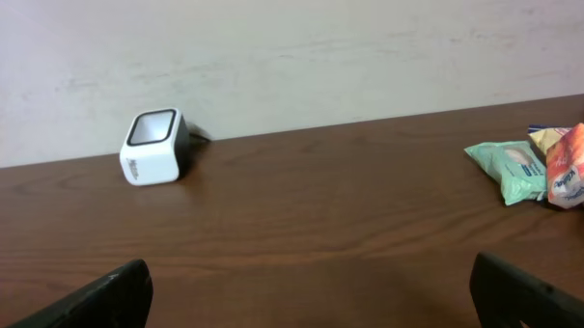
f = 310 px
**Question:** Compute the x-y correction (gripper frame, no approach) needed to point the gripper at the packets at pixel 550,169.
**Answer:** 0.273 meters right; 0.070 meters down

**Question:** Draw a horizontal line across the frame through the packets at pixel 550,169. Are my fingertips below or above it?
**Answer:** below

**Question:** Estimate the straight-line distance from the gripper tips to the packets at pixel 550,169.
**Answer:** ~0.376 meters

